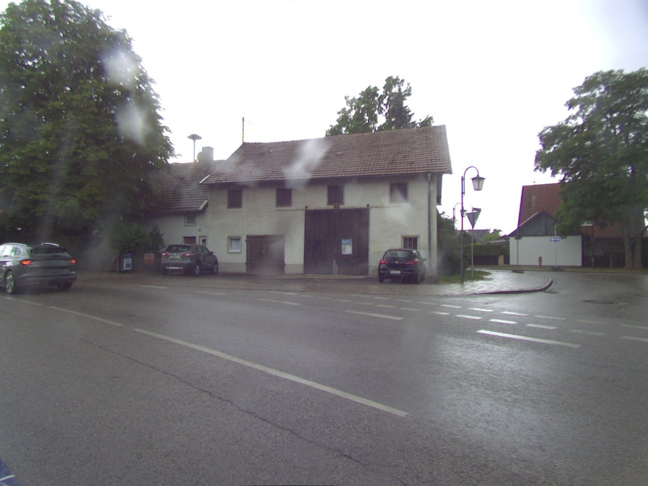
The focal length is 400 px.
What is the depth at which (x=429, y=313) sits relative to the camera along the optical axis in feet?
29.5

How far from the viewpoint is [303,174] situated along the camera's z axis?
74.0 feet

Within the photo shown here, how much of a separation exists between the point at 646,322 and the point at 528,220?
34.3m

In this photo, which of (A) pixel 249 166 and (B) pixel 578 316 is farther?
(A) pixel 249 166

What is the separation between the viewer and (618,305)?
34.3ft

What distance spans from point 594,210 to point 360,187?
2000 centimetres

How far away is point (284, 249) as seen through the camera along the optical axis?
75.5ft

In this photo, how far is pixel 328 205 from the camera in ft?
73.9

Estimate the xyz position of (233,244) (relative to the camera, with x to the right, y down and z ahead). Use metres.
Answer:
(-5.50, 0.07, 24.19)

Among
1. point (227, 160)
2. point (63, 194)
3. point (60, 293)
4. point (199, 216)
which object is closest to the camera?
point (60, 293)

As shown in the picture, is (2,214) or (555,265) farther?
(555,265)

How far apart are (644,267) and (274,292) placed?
104ft

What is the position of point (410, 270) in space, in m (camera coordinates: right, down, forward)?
(3.45, 1.07, 16.64)

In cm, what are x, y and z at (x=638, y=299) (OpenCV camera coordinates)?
(897, 156, 1229)

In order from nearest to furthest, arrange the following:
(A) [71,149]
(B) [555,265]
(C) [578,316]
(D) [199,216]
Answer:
1. (C) [578,316]
2. (A) [71,149]
3. (D) [199,216]
4. (B) [555,265]

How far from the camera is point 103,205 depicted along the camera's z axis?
20318 millimetres

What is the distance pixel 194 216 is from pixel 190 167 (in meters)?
7.15

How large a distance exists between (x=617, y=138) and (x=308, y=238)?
24.3 m

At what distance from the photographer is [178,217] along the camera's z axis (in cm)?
2481

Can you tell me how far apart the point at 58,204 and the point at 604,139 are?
1370 inches

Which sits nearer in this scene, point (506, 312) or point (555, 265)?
point (506, 312)

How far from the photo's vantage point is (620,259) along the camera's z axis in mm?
35779

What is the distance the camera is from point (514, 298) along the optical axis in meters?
12.3
